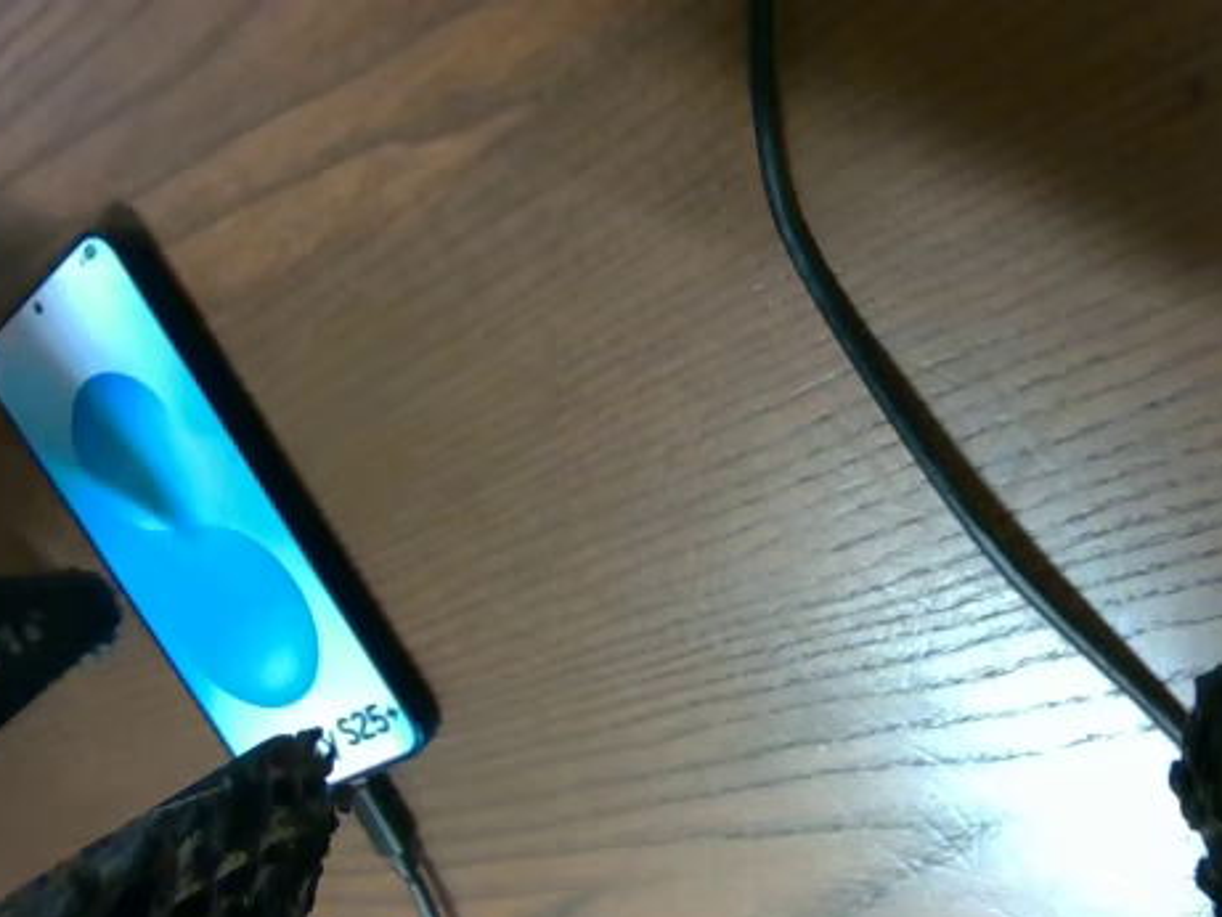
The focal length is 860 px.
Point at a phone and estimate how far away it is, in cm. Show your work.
Position in the image: (104, 367)
Opposite edges: (47, 278), (368, 771)
Apparent size = sqrt((368 - 47)**2 + (771 - 278)**2) = 588 px
Real size ~ 15.4 cm
Distance = focal length * real size / apparent size = 860 * 15.4 / 588 = 22.5 cm
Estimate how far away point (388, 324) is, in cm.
20.2
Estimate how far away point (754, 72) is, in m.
0.16
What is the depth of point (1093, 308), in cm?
15.4
